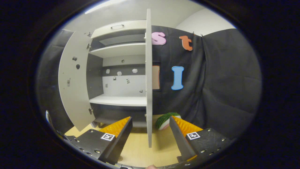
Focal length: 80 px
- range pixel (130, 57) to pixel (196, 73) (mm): 827
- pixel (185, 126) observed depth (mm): 93
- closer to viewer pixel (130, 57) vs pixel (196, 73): pixel (130, 57)
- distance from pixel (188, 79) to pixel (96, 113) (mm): 1134
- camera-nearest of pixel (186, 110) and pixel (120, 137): pixel (120, 137)
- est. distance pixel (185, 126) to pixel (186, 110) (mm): 1038
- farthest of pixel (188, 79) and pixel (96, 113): pixel (188, 79)
